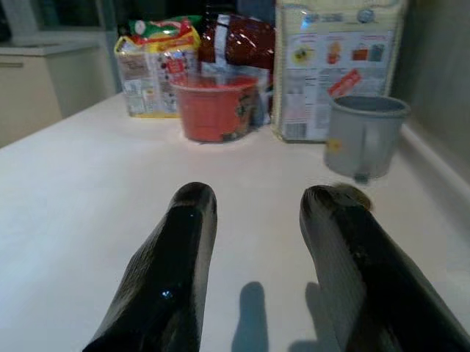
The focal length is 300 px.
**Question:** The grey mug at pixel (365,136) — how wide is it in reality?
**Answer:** 7.5 cm

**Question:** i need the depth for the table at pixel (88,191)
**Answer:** 32.3 cm

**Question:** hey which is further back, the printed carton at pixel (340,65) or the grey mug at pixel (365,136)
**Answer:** the printed carton

